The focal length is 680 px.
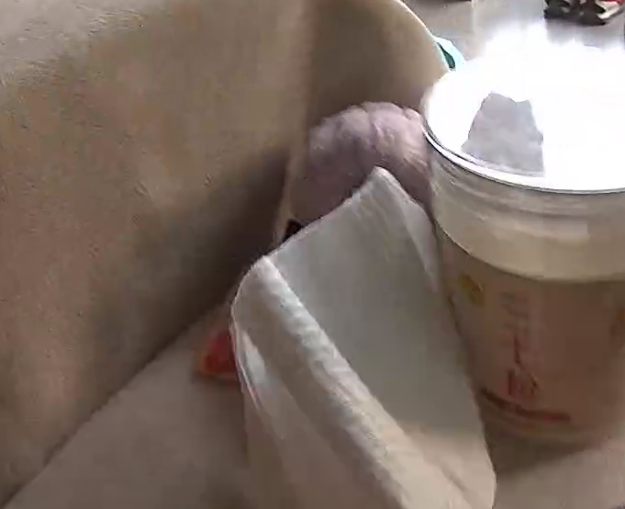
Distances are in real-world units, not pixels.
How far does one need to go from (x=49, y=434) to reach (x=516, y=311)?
0.185 meters

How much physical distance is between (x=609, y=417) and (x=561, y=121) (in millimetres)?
96

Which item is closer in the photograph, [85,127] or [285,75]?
[85,127]

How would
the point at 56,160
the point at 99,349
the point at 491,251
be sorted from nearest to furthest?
the point at 491,251
the point at 56,160
the point at 99,349

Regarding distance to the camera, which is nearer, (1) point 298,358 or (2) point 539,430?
(1) point 298,358

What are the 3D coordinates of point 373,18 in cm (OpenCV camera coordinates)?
(2.2, -9.8, 27.3)

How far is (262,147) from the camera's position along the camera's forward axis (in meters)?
0.290

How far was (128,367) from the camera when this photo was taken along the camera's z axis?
0.891 feet

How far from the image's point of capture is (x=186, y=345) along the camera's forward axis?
280 mm

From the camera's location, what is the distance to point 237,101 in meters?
0.272

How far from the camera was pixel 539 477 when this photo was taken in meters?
0.195

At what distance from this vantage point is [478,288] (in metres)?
0.177

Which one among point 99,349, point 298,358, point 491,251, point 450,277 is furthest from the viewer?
point 99,349

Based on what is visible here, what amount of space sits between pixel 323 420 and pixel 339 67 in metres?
0.188

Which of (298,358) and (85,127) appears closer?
(298,358)

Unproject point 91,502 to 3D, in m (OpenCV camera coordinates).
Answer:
(-0.084, 0.085, 0.230)

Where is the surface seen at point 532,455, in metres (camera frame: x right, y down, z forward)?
(0.069, 0.063, 0.202)

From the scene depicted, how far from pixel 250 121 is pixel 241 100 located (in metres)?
0.011

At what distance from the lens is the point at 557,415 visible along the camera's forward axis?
0.194 metres

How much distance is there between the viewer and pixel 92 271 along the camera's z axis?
249 mm

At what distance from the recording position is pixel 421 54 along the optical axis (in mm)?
285

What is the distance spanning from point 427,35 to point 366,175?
86mm

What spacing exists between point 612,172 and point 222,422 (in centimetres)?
16.3
